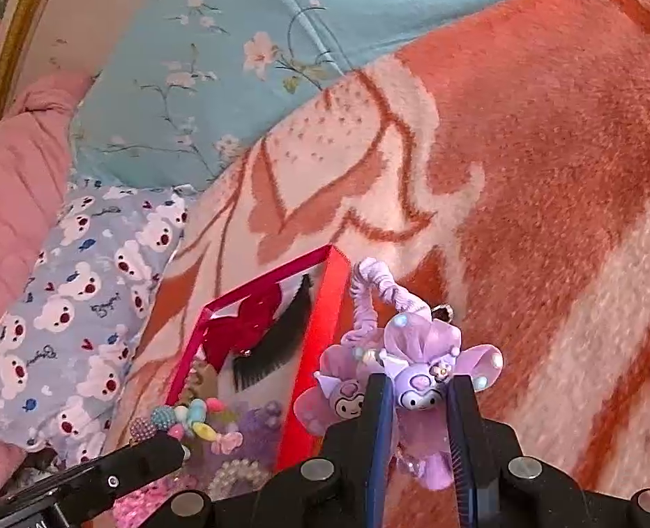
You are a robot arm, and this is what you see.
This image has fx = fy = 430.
- Camera distance of the spot at pixel <353, 490>?
Options: 15 centimeters | 4 centimeters | 2 centimeters | 8 centimeters
- 8 centimeters
- Range to the spot at pixel <336, 91>?
Options: 53 centimeters | 111 centimeters | 229 centimeters | 475 centimeters
- 53 centimeters
- How far from the spot at pixel <204, 59> is the spot at pixel <336, 91>?
Options: 47 centimeters | 23 centimeters | 11 centimeters
- 23 centimeters
- Depth reading at the spot at pixel <478, 34>?
Options: 69 centimeters | 41 centimeters
- 41 centimeters
